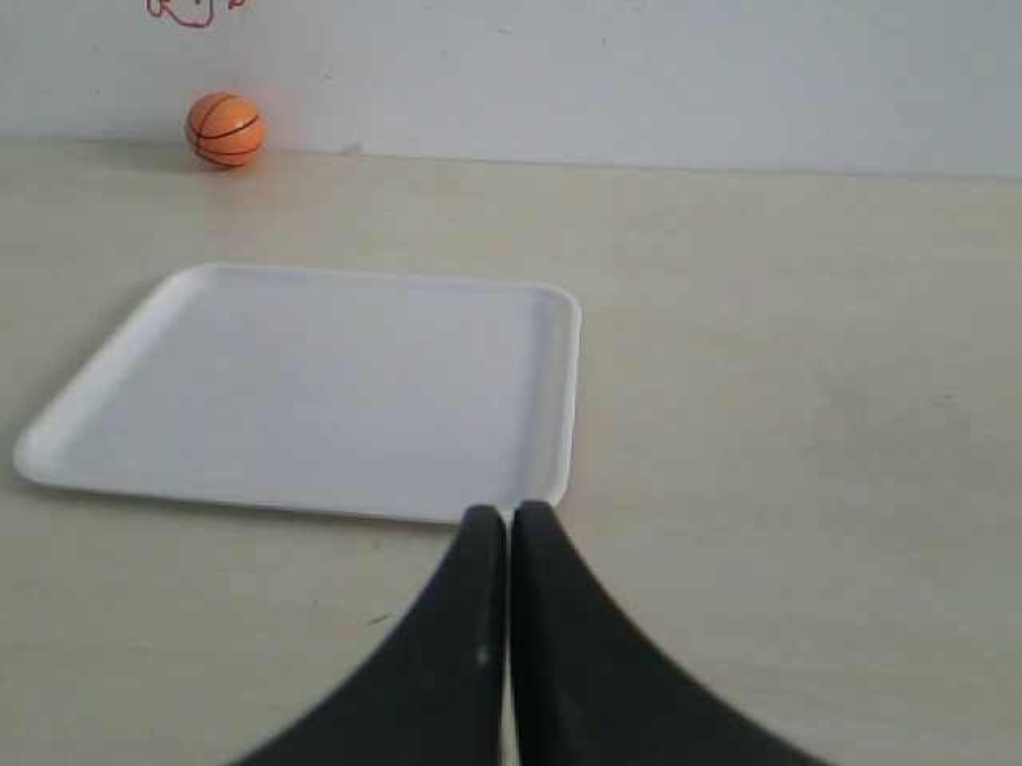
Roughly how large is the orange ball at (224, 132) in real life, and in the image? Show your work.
Physical size ≈ 5.9 cm
Edge pixels: (224, 93), (224, 168)
Size in the image = 168 − 93 = 75 px
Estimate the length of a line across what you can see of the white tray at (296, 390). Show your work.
Physical size ≈ 26.5 cm
Edge pixels: (78, 374), (572, 409)
Size in the image = √((572 − 78)² + (409 − 374)²) = 495 px
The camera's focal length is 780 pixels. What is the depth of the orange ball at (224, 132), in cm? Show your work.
Distance = focal length × physical size ÷ size in the image = 780 × 5.9 ÷ 75 = 61.4 cm
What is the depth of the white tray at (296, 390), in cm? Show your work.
Distance = focal length × physical size ÷ size in the image = 780 × 26.5 ÷ 495 = 41.8 cm
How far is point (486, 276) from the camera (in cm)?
52.0
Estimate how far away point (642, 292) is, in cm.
50.3
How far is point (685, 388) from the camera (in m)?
0.426
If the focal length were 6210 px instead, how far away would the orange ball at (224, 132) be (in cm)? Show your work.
Distance = focal length × physical size ÷ size in the image = 6210 × 5.9 ÷ 75 = 488.5 cm
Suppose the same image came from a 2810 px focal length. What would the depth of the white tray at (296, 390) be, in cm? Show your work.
Distance = focal length × physical size ÷ size in the image = 2810 × 26.5 ÷ 495 = 150.4 cm
